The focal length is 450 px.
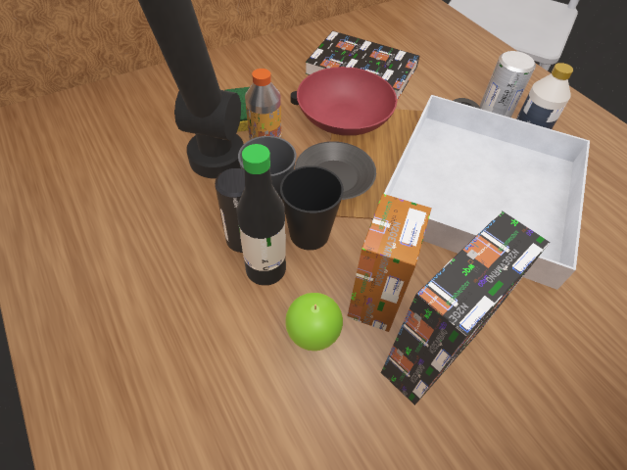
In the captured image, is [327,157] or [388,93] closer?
[327,157]

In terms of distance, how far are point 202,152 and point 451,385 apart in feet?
1.725

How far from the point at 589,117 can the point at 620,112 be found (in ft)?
4.838

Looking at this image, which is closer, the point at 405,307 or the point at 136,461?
the point at 136,461

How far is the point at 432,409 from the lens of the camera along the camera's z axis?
0.558 metres

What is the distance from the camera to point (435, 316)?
1.356ft

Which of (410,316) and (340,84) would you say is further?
(340,84)

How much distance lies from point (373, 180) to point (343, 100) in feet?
0.790

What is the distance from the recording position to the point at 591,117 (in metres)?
0.918

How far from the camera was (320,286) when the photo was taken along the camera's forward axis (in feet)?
2.156

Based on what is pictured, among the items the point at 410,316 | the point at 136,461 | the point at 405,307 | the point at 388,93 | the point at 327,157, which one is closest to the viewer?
the point at 410,316

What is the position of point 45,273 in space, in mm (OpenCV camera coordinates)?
(-389, 56, 653)

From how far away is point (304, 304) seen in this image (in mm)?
564

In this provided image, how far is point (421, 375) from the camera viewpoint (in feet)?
1.640

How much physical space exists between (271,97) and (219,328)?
38.5cm

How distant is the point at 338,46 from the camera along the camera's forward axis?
0.990 meters

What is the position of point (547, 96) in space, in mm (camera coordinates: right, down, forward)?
(402, -239, 774)

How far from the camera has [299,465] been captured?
515 mm

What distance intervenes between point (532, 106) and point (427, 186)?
0.795 feet

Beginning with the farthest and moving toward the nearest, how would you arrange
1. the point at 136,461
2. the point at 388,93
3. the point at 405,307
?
the point at 388,93, the point at 405,307, the point at 136,461

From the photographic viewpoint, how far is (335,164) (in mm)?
800

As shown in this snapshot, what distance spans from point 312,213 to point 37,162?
0.523 metres

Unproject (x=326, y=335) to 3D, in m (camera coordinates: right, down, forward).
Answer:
(0.016, 0.124, 0.554)
